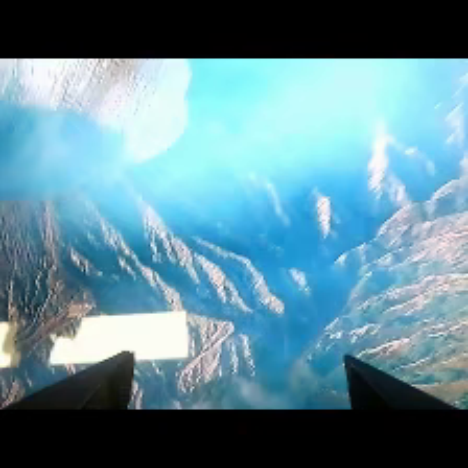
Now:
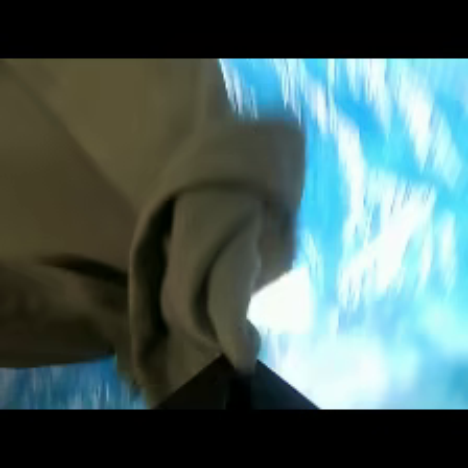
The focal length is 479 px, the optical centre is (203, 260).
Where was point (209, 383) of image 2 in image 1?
on the gripper
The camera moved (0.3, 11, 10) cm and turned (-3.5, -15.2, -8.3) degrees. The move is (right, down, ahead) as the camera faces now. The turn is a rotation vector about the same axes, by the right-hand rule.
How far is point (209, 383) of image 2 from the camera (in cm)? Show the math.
In image 1: it moves with the camera, so can't triangulate
Depth ≈ 13.1 cm
